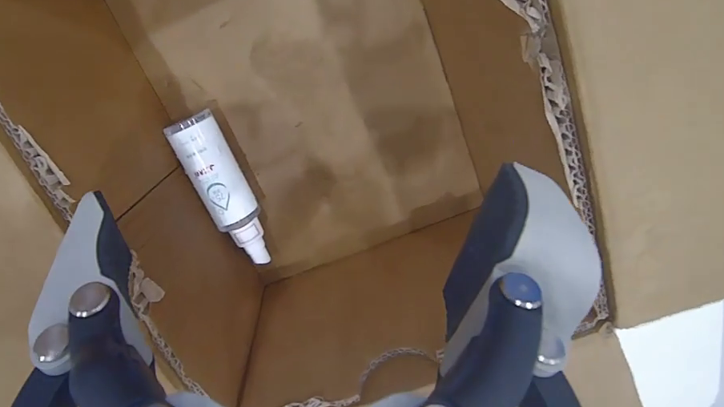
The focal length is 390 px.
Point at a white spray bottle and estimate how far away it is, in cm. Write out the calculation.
Position in the image: (217, 182)
Edge pixels: (185, 119), (266, 264)
Size in pixels = sqrt((266 - 185)**2 + (264 - 119)**2) = 166 px
Actual size ~ 14.0 cm
Depth = focal length * actual size / size in pixels = 390 * 14.0 / 166 = 32.9 cm
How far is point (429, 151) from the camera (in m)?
0.330
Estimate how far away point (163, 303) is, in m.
0.234
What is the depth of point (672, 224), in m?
0.172
